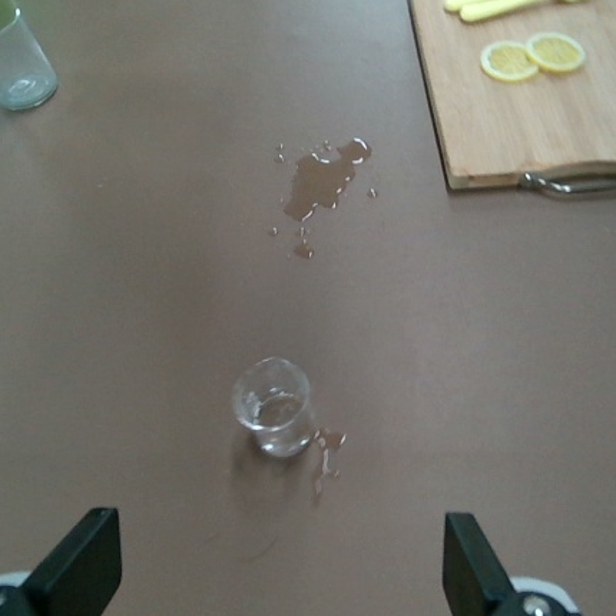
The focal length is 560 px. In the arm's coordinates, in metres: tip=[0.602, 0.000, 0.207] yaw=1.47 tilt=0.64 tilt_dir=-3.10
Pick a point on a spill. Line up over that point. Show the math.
Spill: at (330, 440)
Going straight down, the gripper lands at: (339, 580)
Error right in the image ≈ -0.004 m
Error up in the image ≈ 0.091 m
Image right, in the arm's axes = (cos(yaw), sin(yaw)) = (cos(1.47), sin(1.47)) = (0.101, 0.995)
Image up, in the arm's axes = (-sin(yaw), cos(yaw)) = (-0.995, 0.101)
Move = error right × image right + error up × image up = -0.004 × (0.101, 0.995) + 0.091 × (-0.995, 0.101) = (-0.091, 0.005) m
Target = tip + move = (0.602, 0.000) + (-0.091, 0.005) = (0.511, 0.005) m
Distance to move = √((-0.091)² + 0.005²) = 0.091 m
Lined up before the move (within 0.02 m)? 0.091 ≥ 0.02, so no
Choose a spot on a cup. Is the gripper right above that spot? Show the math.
Cup: at (270, 398)
Going straight down, the gripper lands at: (339, 580)
Error right in the image ≈ -0.048 m
Error up in the image ≈ 0.124 m
Image right, in the arm's axes = (cos(yaw), sin(yaw)) = (cos(1.47), sin(1.47)) = (0.101, 0.995)
Image up, in the arm's axes = (-sin(yaw), cos(yaw)) = (-0.995, 0.101)
Move = error right × image right + error up × image up = -0.048 × (0.101, 0.995) + 0.124 × (-0.995, 0.101) = (-0.128, -0.035) m
Target = tip + move = (0.602, 0.000) + (-0.128, -0.035) = (0.474, -0.035) m
Distance to move = √((-0.128)² + (-0.035)²) = 0.133 m
Lined up (within 0.02 m)? 0.133 ≥ 0.02, so no
